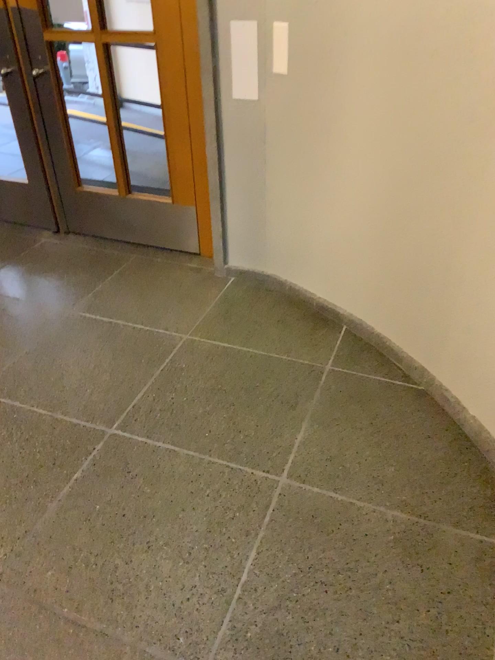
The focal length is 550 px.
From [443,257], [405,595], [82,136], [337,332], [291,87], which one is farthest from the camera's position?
[82,136]

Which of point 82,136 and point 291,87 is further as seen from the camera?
point 82,136

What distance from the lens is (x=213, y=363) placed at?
8.41 feet

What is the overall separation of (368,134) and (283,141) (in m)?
0.52

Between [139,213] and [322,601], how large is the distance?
2.52 metres

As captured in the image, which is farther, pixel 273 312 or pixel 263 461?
pixel 273 312

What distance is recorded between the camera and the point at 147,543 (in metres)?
1.79

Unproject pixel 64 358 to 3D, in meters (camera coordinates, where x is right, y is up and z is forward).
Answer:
(-0.87, -0.17, 2.62)

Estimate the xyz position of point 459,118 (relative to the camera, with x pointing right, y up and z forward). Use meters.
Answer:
(0.71, 0.68, 1.81)

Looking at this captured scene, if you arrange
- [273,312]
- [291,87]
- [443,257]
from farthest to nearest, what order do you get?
[273,312] > [291,87] > [443,257]

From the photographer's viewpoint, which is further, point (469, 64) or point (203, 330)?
point (203, 330)

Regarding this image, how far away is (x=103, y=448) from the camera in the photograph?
2137mm

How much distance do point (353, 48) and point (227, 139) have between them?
83cm

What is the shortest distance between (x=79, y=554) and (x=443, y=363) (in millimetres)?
1525

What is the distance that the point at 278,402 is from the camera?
2330 mm

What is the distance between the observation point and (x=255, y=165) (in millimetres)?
2793

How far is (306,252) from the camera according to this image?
2.80 m

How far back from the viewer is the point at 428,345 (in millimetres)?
2275

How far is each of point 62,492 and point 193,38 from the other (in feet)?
7.19

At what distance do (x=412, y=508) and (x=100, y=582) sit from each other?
105 centimetres

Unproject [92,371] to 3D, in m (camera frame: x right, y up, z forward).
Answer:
(-0.71, -0.22, 2.53)

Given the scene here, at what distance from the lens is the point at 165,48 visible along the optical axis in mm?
2789

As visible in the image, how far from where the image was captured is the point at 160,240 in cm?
343
